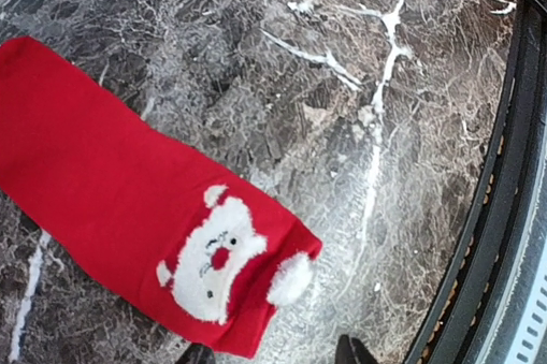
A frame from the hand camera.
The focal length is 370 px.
Q: Hey, quick one: is the red fabric near 117,191 or the white pompom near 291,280 the smaller object in real life?
A: The white pompom.
Q: Seen from the wrist camera, is moving the white pompom toward the red fabric near 117,191 a move to the right or to the left?
A: Left.
Q: which direction does the red fabric near 117,191 need to be dragged to reach the red nose, right or left?
A: Right.
Q: Which way does the red nose have to go in the picture to reach the red fabric near 117,191? Up or down?
A: Up.
